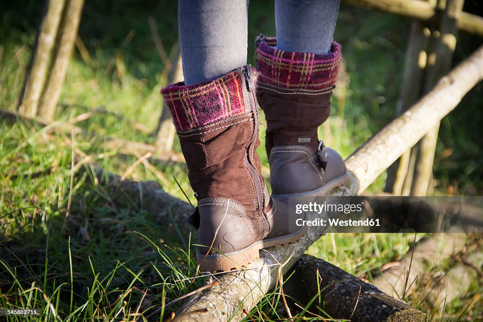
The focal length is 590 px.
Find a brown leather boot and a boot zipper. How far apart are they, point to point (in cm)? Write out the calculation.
Brown leather boot: pixel (226, 171), depth ~ 76.1 cm
Boot zipper: pixel (253, 138), depth ~ 77.5 cm
Gap across the image ~ 5.5 cm
Depth gap = 77.5 - 76.1 = 1.4 cm
Straight-line distance = sqrt(gap across the image**2 + depth gap**2) = sqrt(5.5**2 + 1.4**2) = 5.7 cm
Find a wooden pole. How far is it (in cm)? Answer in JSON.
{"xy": [166, 114], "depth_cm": 134.9}
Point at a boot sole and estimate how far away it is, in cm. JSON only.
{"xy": [244, 253], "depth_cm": 76.8}
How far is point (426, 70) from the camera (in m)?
1.405
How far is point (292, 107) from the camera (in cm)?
86.7
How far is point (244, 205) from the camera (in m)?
0.783
